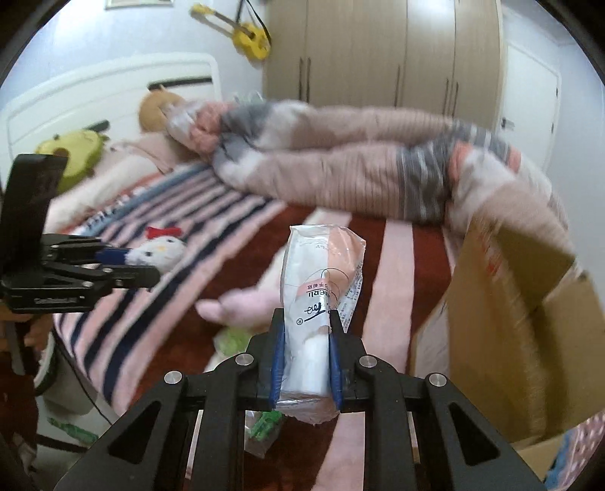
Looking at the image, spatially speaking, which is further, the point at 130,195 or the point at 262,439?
the point at 130,195

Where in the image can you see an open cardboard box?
(514, 313)

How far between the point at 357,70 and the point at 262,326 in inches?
82.12

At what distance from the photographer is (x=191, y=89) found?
1.037 m

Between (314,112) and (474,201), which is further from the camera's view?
(314,112)

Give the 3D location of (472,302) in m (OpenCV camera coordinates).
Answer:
(0.112, 0.029, 0.121)

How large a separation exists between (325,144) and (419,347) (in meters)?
0.490

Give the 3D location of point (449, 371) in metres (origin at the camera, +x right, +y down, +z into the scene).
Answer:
(0.107, 0.082, 0.129)

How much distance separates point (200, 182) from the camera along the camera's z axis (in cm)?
64.8

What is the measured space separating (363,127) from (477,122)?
5.629ft

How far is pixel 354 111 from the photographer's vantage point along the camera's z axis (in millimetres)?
495

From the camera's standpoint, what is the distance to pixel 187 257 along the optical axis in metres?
0.369

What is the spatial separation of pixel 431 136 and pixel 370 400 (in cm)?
55.9

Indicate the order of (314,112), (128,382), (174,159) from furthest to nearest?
(174,159), (314,112), (128,382)

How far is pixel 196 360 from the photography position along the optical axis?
0.756 ft

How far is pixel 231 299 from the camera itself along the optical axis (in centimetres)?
23.2

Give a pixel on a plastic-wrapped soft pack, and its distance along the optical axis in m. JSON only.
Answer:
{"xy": [321, 286], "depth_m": 0.119}

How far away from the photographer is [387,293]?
0.304 meters

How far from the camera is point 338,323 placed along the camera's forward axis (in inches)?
4.15

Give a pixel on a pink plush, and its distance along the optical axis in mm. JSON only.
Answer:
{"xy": [242, 302], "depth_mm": 227}

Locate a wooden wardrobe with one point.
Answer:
(378,49)

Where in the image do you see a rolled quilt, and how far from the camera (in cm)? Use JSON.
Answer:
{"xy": [359, 166], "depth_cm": 45.1}

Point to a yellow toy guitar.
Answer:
[249, 36]
